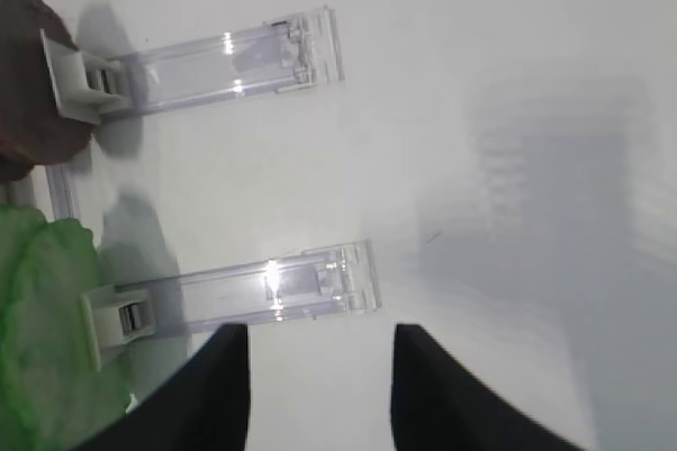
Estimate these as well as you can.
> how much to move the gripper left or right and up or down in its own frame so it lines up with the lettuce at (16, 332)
Left by 12.1 cm; down by 4.5 cm.
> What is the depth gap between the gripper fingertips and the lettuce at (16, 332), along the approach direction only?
8.9 cm.
